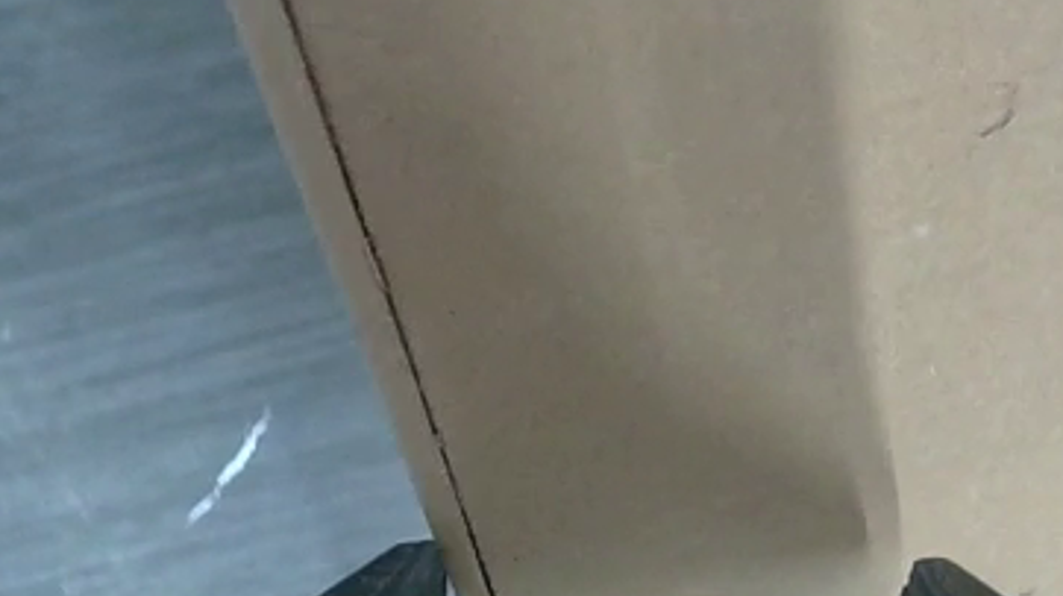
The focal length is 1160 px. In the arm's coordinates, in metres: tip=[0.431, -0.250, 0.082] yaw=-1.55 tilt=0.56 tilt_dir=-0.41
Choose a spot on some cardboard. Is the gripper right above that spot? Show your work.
Cardboard: pixel (1035, 151)
Spot straight below the gripper: (654, 544)
Offset right in the picture ≈ 0.049 m
Offset up in the picture ≈ 0.050 m
Picture right, in the arm's axes = (cos(yaw), sin(yaw)) = (cos(-1.55), sin(-1.55)) = (0.021, -1.000)
Picture up, in the arm's axes = (-sin(yaw), cos(yaw)) = (1.000, 0.021)
Move = offset right · picture right + offset up · picture up = 0.049 · (0.021, -1.000) + 0.050 · (1.000, 0.021) = (0.051, -0.048) m
Goal = tip + move = (0.431, -0.250) + (0.051, -0.048) = (0.482, -0.298) m
Distance to move = √(0.051² + (-0.048)²) = 0.070 m
Lined up (within 0.02 m)? 0.070 ≥ 0.02, so no
